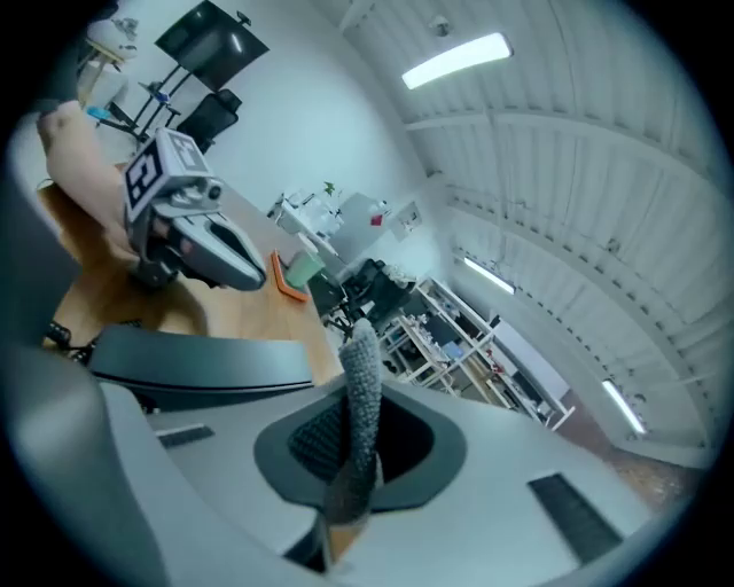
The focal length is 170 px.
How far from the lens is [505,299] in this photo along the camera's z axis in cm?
327.1

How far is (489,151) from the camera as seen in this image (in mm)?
1497

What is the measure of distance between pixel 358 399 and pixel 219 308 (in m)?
0.260

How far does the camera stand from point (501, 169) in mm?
1488

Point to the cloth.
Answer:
[364, 357]

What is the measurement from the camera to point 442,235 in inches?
136.80

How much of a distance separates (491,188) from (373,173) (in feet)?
5.738

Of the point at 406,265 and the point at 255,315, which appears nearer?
the point at 255,315

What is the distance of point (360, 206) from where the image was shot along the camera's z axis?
2.165 meters

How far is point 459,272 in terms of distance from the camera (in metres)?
4.236

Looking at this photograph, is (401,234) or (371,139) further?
(401,234)

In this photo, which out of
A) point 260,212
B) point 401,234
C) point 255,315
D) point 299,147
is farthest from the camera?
point 401,234

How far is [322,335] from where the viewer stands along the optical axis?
436mm

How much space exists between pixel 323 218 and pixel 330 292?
34.16 inches

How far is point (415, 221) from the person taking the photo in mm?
2990

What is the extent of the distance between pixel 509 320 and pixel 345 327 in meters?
3.478

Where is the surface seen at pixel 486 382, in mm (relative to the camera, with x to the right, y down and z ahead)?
(2045, 1542, 2381)

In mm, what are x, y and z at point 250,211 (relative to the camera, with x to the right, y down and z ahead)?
(-465, -322, 581)
